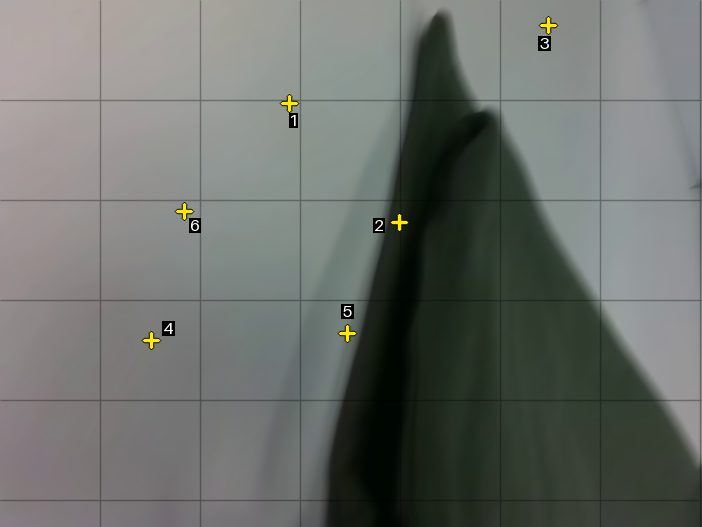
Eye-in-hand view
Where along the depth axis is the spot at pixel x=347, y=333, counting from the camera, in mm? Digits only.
207

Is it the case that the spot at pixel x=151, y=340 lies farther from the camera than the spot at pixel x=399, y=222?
no

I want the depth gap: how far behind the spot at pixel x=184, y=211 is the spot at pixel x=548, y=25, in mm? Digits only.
324

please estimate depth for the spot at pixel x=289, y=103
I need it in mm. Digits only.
201

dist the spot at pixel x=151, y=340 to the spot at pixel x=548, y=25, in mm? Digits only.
430

